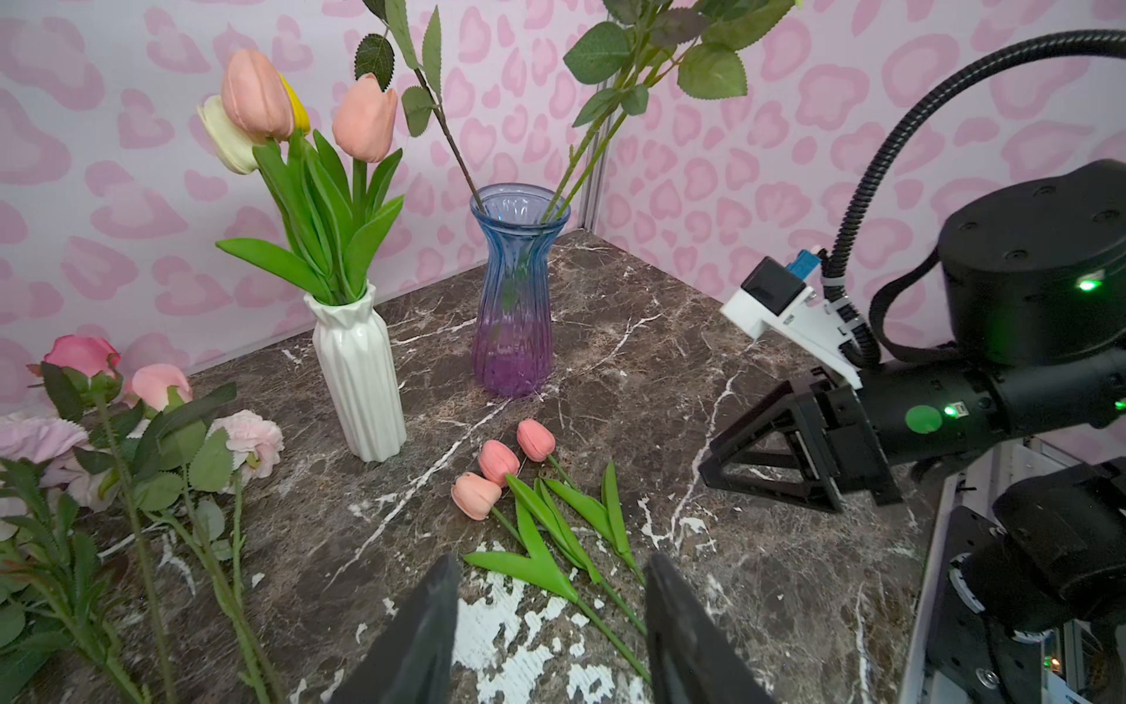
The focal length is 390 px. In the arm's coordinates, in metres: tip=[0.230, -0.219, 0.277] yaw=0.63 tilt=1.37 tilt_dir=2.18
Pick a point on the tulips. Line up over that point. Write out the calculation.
Tulips: pixel (499, 464)
Going straight down, the gripper lands: below the image
Error right in the image ≈ -0.027 m
Error up in the image ≈ 0.199 m
Image right, in the arm's axes = (cos(yaw), sin(yaw)) = (cos(0.63), sin(0.63)) = (0.808, 0.589)
Image up, in the arm's axes = (-sin(yaw), cos(yaw)) = (-0.589, 0.808)
Move = error right × image right + error up × image up = -0.027 × (0.808, 0.589) + 0.199 × (-0.589, 0.808) = (-0.139, 0.145) m
New position = tip + move = (0.230, -0.219) + (-0.139, 0.145) = (0.091, -0.074) m
Length of the move = √((-0.139)² + 0.145²) = 0.201 m
Lined up before moving (within 0.02 m)? 0.201 ≥ 0.02, so no
